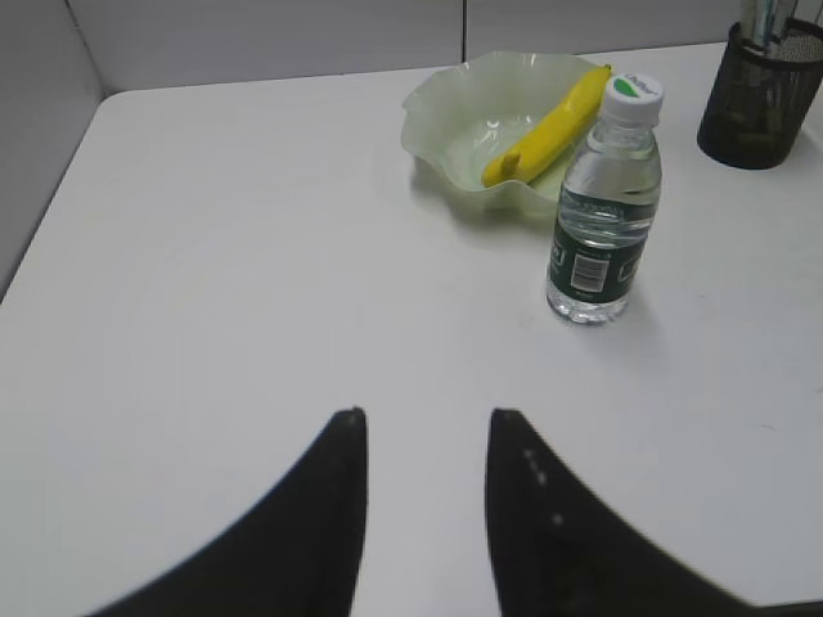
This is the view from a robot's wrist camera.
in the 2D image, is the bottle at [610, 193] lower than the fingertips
No.
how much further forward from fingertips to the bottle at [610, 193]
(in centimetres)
Around 25.9 centimetres forward.
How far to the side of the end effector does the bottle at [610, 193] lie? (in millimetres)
Approximately 110 millimetres right.
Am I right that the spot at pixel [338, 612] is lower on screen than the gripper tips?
Yes.
